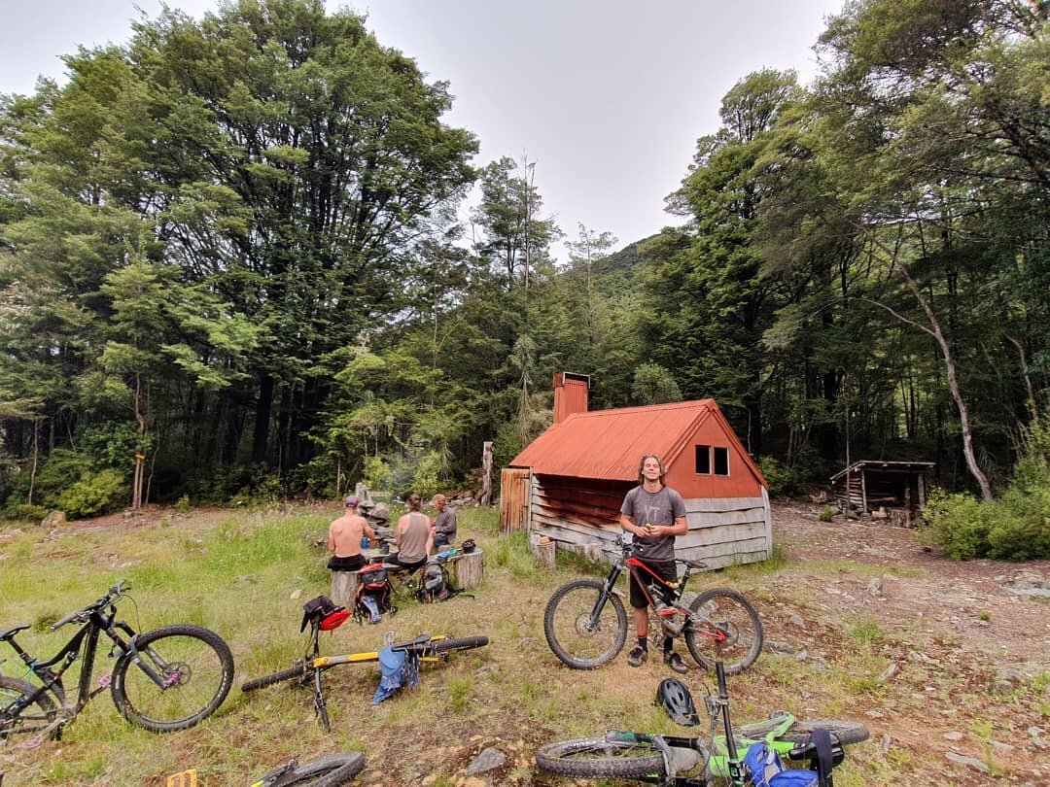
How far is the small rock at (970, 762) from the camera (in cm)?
303.5
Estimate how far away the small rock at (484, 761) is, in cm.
310.9
